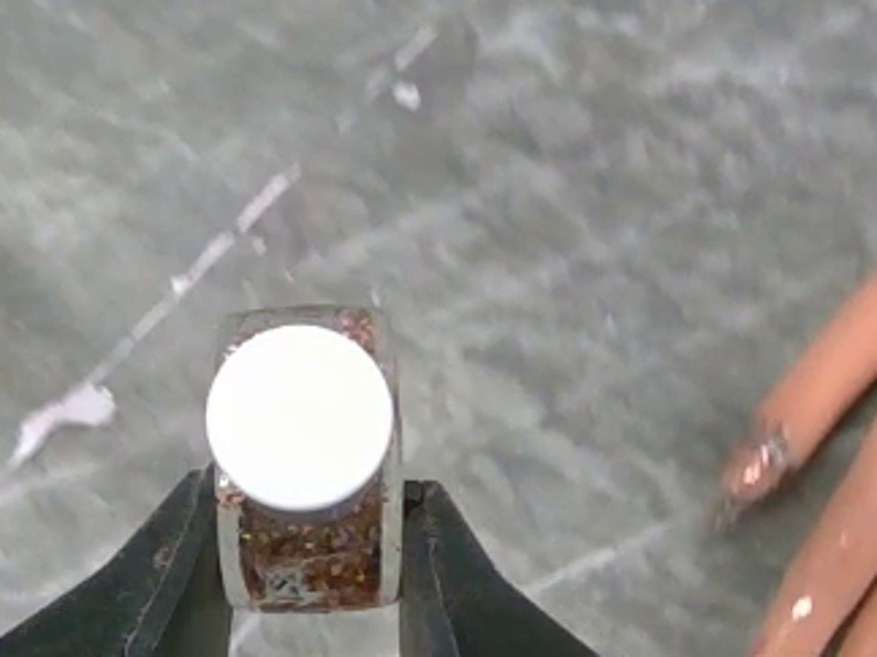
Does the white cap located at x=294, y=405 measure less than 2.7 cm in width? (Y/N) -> Y
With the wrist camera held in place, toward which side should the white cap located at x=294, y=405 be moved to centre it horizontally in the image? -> right
